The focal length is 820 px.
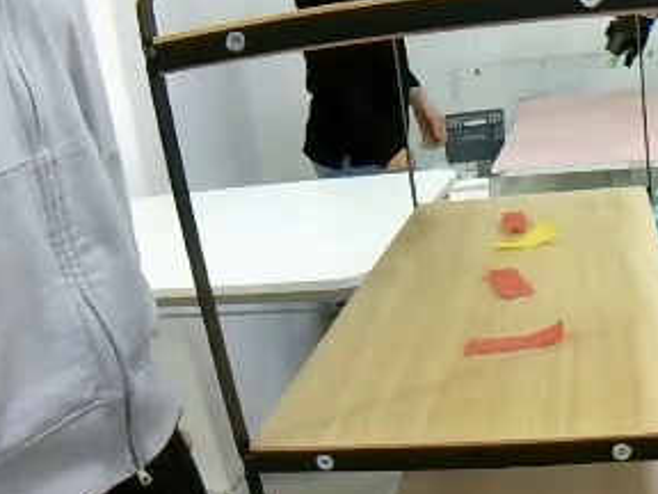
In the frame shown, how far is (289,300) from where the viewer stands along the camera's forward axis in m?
1.118

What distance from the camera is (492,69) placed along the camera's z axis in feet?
11.036

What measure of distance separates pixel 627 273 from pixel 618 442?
0.611 feet

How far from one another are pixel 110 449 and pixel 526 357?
33.5 centimetres

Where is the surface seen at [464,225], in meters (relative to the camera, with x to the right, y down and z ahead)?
(0.104, -0.017, 0.630)

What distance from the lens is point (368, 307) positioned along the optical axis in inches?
19.76

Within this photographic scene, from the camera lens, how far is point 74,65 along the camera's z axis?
2.083ft

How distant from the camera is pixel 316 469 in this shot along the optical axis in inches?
14.26

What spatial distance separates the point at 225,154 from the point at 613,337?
1.946m

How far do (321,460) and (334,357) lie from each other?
3.68 inches

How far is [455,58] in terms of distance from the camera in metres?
3.390

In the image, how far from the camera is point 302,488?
209.2 centimetres

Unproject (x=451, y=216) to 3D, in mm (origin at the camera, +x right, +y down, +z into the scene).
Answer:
(97, -25, 653)

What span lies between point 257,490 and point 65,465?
0.802 ft

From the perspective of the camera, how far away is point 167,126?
331 mm

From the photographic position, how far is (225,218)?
60.75 inches

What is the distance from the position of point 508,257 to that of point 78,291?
29.8cm

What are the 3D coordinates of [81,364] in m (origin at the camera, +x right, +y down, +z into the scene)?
(-0.175, 0.078, 0.557)
